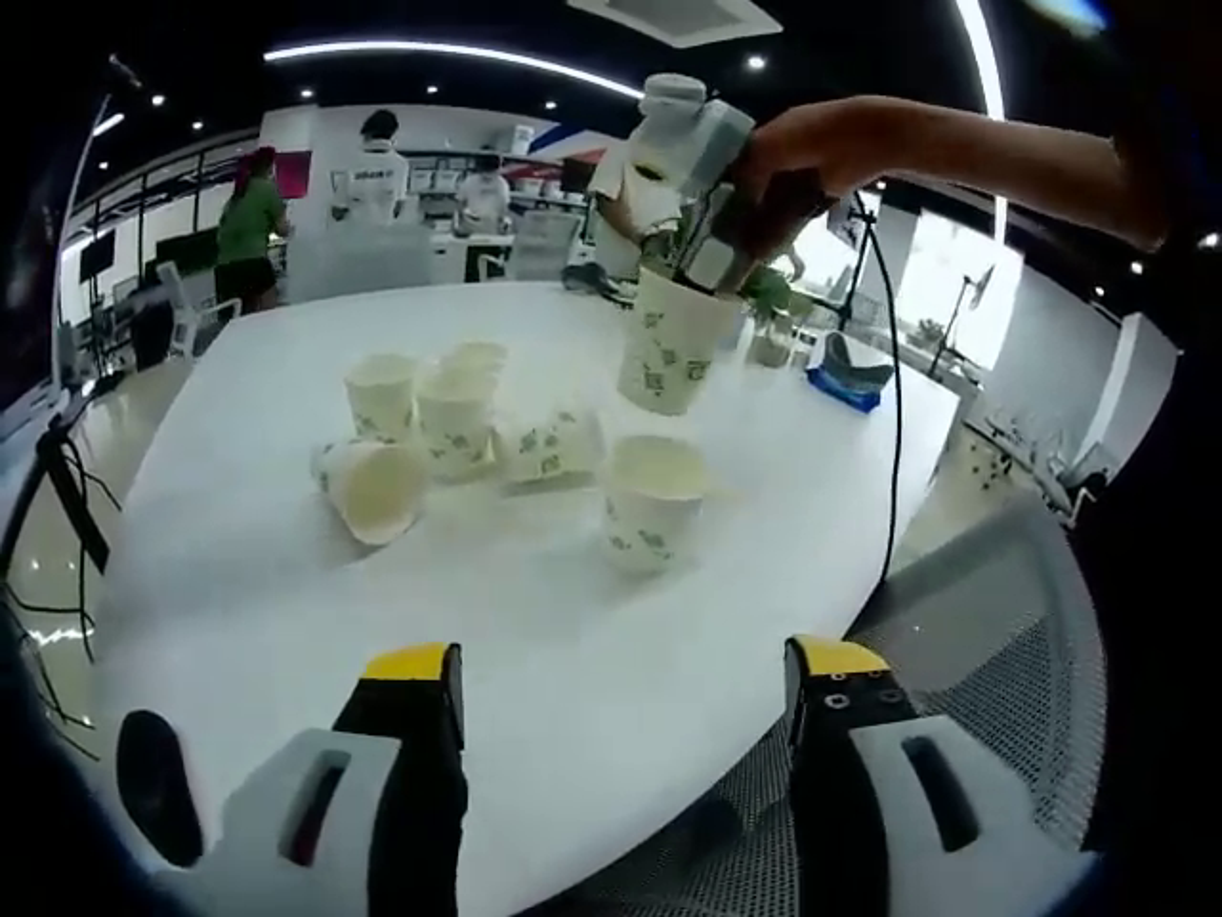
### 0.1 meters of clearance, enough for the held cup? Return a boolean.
true

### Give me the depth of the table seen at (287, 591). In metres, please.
0.194 meters

